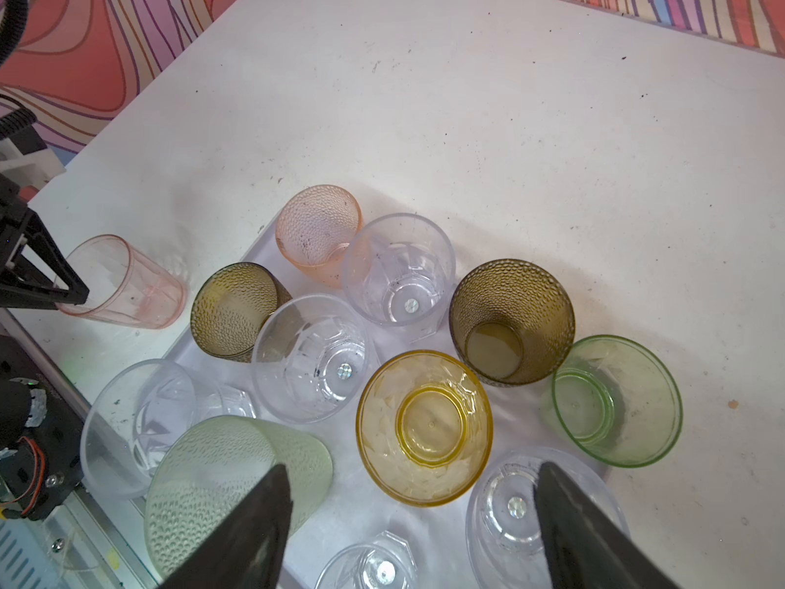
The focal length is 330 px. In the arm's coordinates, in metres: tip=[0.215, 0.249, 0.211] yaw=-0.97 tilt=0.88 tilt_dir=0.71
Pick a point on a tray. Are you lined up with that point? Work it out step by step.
Tray: pixel (344, 504)
Where the gripper would land, going straight down: (435, 457)
Gap right in the picture ≈ -0.077 m
Gap up in the picture ≈ -0.032 m
Picture right, in the arm's axes = (cos(yaw), sin(yaw)) = (cos(-0.97), sin(-0.97)) = (0.565, -0.825)
Picture up, in the arm's axes = (-sin(yaw), cos(yaw)) = (0.825, 0.565)
Move = gap right * picture right + gap up * picture up = -0.077 * (0.565, -0.825) + (-0.032) * (0.825, 0.565) = (-0.070, 0.045) m
Target = tip + move = (0.215, 0.249) + (-0.070, 0.045) = (0.145, 0.294) m
Length of the move = sqrt((-0.070)^2 + 0.045^2) = 0.083 m
Lined up (within 0.02 m)? 0.083 >= 0.02, so no
